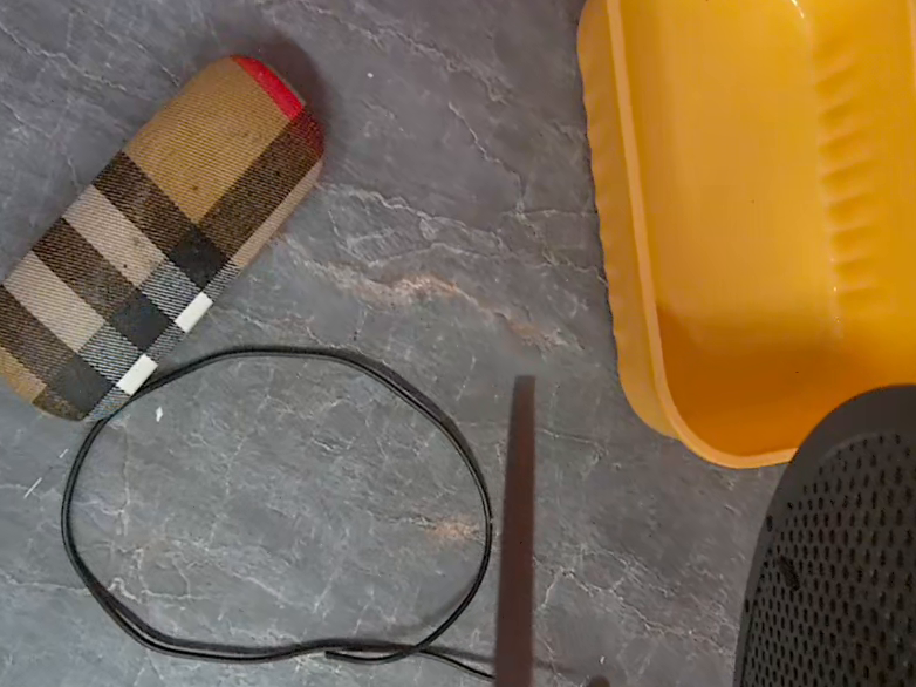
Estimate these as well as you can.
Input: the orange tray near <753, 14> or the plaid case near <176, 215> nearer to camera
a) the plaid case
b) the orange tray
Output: a) the plaid case
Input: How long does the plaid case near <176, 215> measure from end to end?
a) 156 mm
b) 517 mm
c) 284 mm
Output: a) 156 mm
